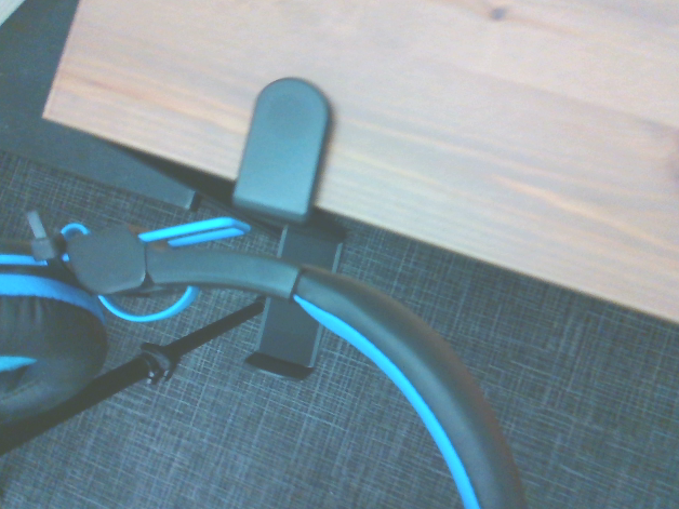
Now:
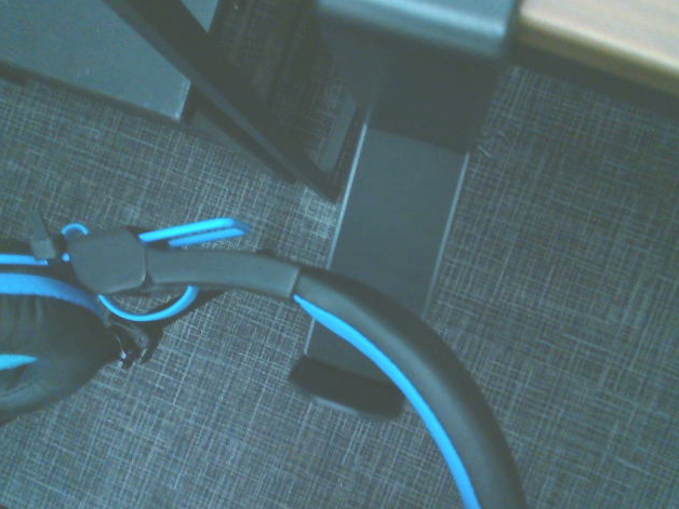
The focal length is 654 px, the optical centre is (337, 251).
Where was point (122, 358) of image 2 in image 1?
[150, 377]
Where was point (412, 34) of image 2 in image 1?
[271, 212]
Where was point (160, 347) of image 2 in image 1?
[179, 378]
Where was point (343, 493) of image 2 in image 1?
[332, 500]
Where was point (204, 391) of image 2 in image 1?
[216, 415]
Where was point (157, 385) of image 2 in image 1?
[177, 410]
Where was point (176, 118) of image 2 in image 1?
[187, 207]
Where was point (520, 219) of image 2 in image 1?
[473, 266]
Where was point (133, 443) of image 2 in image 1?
[157, 460]
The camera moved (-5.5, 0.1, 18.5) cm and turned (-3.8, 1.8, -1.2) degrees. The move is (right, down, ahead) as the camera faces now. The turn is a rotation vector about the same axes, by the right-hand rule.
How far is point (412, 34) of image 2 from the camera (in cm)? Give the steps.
Same point in image 1: (271, 212)
Lens distortion: small
Without the rotation = (271, 212) rotated by (3.8, -1.8, 1.2) degrees = (251, 166)
Disparity in x = 251 - 412 = -161 px
Pixels from centre = 251 - 337 = -86 px
Depth = (focal length * move right - pixels from centre * move ahead) / disparity = (654 * (-5.5) - (-86) * 18.5) / (-161) = (-3597 - (-1591)) / (-161) = -2006 / (-161) = 12.5 cm
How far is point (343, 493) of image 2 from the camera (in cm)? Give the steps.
Same point in image 1: (332, 500)
Lens distortion: small
Without the rotation = (332, 500) rotated by (3.8, -1.8, 1.2) degrees = (307, 451)
Disparity in y = 451 - 493 = -42 px
Pixels from centre = 451 - 251 = 200 px
Depth = (focal length * move down - pixels from centre * move ahead) / disparity = (654 * 0.1 - 200 * 18.5) / (-42) = (65.4 - 3700) / (-42) = -3634.6 / (-42) = 86.5 cm
